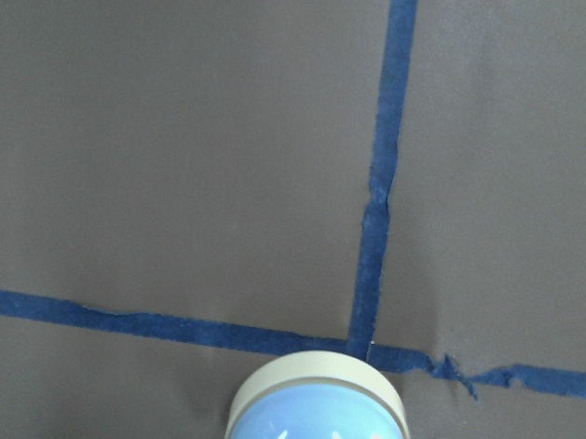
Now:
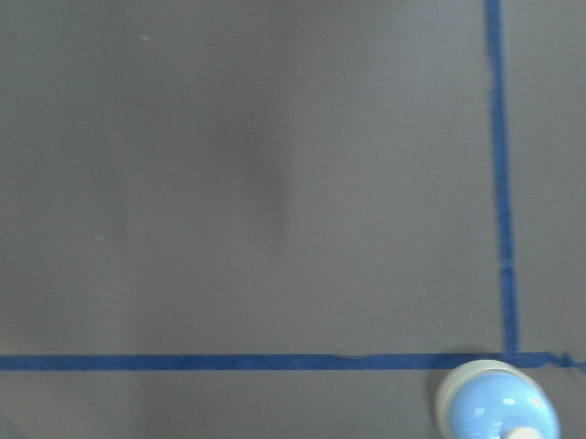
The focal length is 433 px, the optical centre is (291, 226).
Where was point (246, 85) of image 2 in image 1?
out of view
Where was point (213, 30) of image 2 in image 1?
out of view
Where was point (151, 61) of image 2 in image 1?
out of view
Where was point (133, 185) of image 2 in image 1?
out of view
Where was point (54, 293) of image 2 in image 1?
out of view
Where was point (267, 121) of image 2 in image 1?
out of view
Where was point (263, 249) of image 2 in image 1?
out of view
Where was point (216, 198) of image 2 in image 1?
out of view
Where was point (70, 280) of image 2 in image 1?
out of view
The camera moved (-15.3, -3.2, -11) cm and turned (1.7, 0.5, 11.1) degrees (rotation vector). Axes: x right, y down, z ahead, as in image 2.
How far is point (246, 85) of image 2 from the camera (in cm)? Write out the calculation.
Same point in image 1: out of view, so can't triangulate
Depth by eye ≈ 28.1 cm
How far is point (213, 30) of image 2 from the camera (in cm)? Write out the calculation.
Same point in image 1: out of view, so can't triangulate
Depth by eye ≈ 28.6 cm
